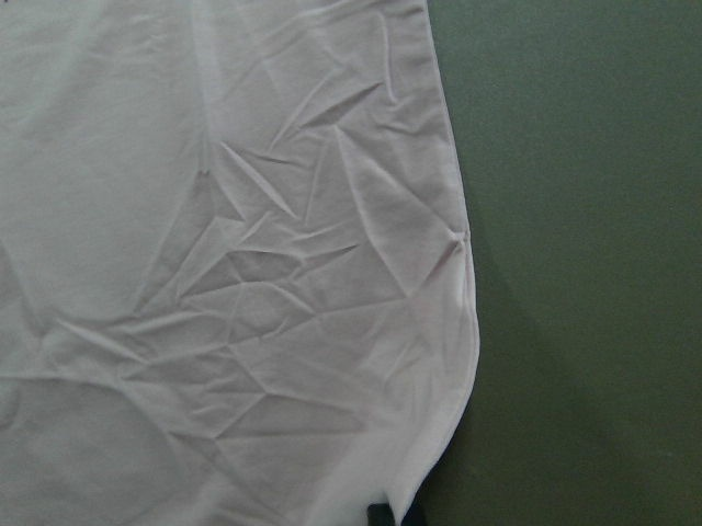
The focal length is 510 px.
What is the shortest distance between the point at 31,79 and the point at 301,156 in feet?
0.496

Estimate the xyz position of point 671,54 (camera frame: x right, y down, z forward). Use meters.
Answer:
(0.133, -0.086, 0.210)

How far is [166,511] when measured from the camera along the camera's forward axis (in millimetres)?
225

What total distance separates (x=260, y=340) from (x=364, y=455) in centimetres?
6.7

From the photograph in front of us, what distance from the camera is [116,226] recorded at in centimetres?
24.3

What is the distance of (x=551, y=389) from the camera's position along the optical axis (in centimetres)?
20.4

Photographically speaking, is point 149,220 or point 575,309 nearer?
point 575,309

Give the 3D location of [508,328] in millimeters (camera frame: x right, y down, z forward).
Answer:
(64, 28, 210)

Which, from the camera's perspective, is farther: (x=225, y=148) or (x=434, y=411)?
(x=225, y=148)

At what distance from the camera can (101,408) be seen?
0.772 feet

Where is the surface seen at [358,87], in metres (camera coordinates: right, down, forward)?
(0.003, -0.080, 0.233)

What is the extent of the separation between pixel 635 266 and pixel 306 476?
162 mm

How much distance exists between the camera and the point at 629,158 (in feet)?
0.685

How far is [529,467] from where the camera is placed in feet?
0.663

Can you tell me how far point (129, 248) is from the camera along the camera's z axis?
0.789ft

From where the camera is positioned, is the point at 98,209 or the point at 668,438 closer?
the point at 668,438

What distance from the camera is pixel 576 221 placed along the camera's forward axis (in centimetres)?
21.0

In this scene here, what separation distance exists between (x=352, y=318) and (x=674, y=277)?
0.130 meters

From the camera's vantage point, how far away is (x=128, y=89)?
0.802ft

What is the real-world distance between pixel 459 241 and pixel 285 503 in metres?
0.135

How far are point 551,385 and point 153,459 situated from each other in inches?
6.94
